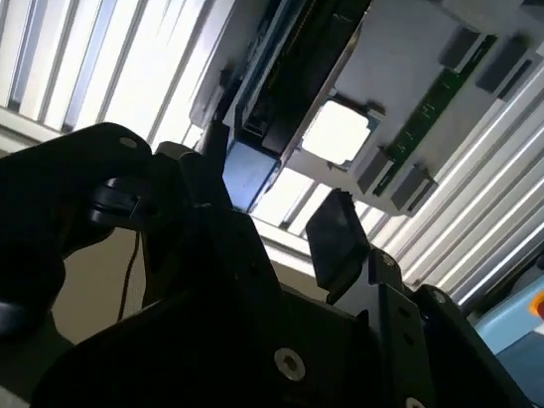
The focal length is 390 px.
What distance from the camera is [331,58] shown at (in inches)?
5.23

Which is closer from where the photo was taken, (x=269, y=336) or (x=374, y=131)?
(x=269, y=336)

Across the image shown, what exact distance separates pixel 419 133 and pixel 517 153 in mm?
106

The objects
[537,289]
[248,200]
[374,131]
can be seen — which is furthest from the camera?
[537,289]

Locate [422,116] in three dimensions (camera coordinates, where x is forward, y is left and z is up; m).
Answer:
(0.290, -0.111, 0.064)

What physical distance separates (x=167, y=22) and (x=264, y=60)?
148 mm

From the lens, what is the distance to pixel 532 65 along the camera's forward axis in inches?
10.42

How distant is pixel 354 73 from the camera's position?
0.28m

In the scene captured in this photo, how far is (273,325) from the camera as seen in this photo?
0.07m

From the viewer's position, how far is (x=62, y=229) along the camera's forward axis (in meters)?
0.08

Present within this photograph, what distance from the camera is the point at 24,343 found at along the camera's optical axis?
0.202 feet

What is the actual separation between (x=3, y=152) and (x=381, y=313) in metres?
0.34

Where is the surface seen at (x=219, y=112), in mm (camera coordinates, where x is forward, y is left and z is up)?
(271, 36, 64)

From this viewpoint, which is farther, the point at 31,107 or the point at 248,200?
the point at 31,107

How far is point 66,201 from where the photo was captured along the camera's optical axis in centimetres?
7.9

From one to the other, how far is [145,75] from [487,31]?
22.5cm

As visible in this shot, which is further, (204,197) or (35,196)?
(204,197)

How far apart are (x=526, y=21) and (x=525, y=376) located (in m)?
0.38

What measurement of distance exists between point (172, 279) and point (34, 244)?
0.113 feet

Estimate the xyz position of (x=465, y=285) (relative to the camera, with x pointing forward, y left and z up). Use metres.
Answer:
(0.414, -0.200, -0.084)

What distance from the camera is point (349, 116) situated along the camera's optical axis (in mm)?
287

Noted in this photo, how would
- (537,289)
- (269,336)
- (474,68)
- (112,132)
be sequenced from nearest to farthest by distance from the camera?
1. (269,336)
2. (112,132)
3. (474,68)
4. (537,289)

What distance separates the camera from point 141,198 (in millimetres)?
99
